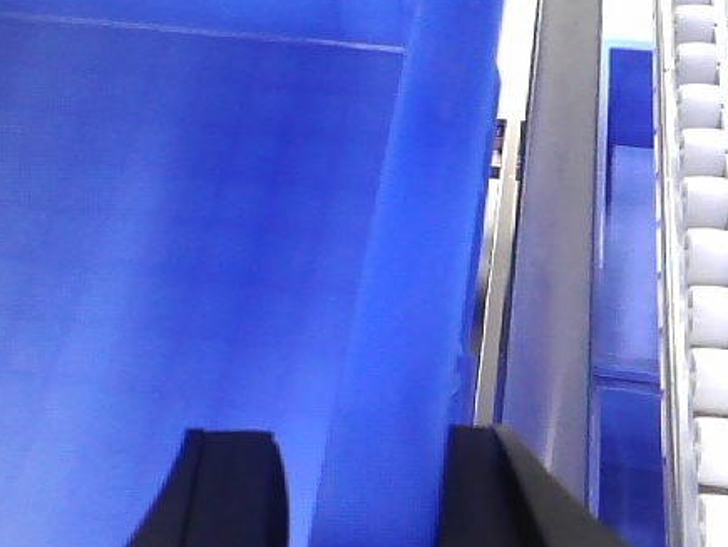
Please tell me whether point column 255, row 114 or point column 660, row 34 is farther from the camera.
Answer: Of point column 255, row 114 and point column 660, row 34, the more distant from the viewpoint is point column 660, row 34.
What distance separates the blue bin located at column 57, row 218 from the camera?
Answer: The distance from the camera to the blue bin located at column 57, row 218 is 0.306 m.
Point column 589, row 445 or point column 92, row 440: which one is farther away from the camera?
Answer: Between point column 589, row 445 and point column 92, row 440, the object deeper in the scene is point column 589, row 445.
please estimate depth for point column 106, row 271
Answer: The depth of point column 106, row 271 is 0.288 m.
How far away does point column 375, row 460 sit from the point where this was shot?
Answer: Point column 375, row 460 is at a depth of 0.098 m.
